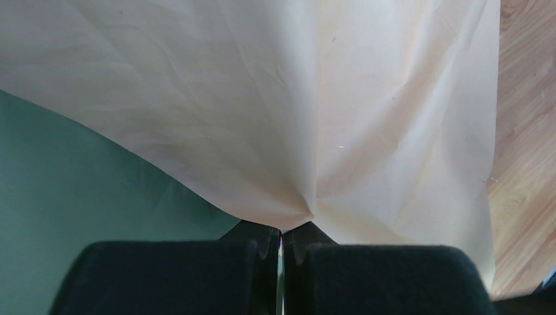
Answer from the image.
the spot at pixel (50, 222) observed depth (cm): 11
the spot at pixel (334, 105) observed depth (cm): 16
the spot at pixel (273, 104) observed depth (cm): 14
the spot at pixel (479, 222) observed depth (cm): 25
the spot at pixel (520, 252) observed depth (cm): 32
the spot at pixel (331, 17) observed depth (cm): 14
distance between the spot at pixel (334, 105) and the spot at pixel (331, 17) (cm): 4
